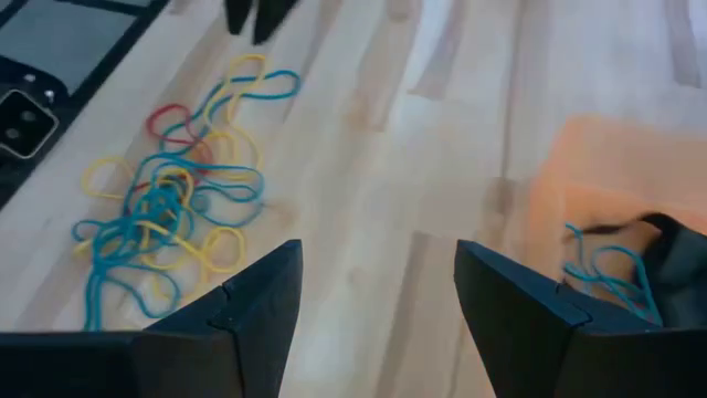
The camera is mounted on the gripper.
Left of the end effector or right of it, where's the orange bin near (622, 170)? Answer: right
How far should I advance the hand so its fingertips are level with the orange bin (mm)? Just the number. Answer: 154
